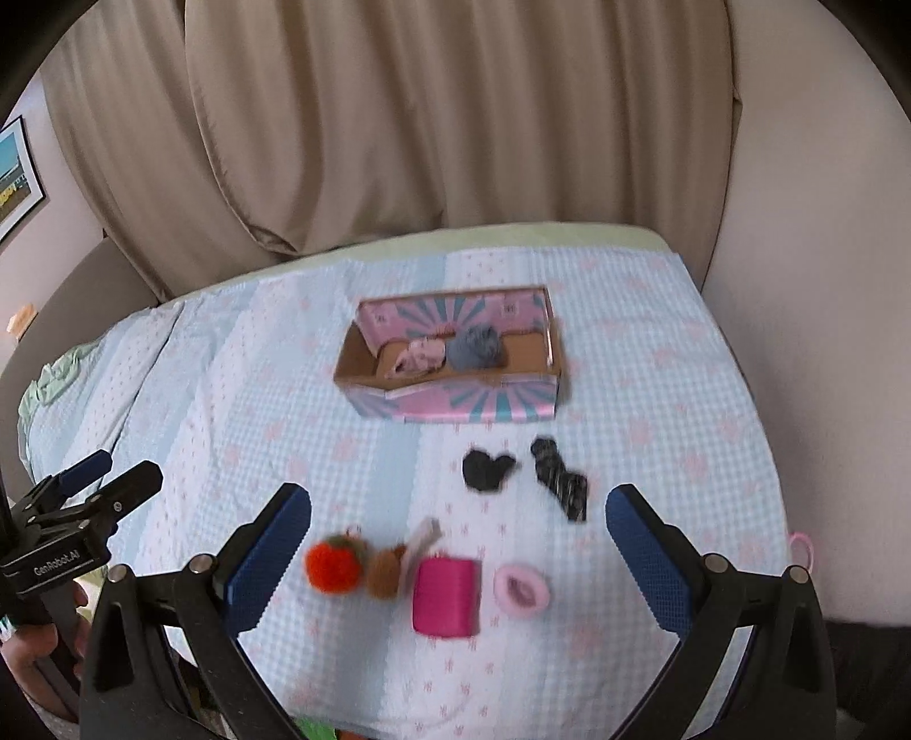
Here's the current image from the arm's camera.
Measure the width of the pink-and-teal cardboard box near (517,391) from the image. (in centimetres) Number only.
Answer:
20.5
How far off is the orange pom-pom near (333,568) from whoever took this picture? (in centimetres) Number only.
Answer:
36.2
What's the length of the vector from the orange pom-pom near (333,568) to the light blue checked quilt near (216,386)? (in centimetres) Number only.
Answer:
54.2
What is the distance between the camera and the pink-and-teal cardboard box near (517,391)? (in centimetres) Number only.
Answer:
45.3
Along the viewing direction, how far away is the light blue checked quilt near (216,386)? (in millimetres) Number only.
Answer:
659
